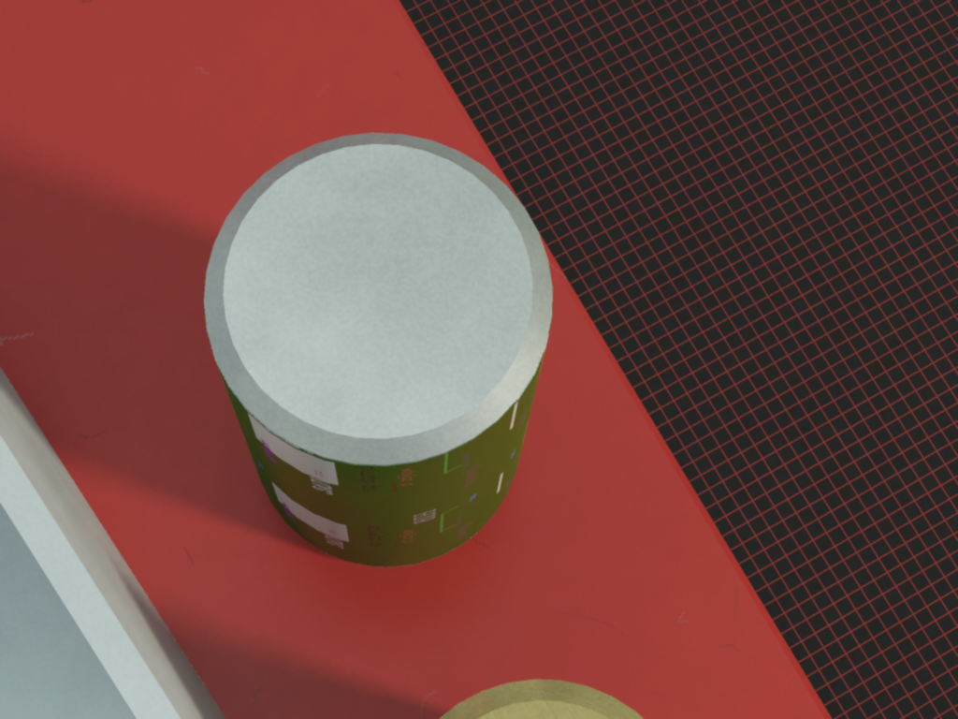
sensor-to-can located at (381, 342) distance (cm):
35.0
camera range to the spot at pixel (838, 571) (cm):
137.4
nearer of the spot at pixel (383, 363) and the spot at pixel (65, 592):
spot at pixel (65, 592)
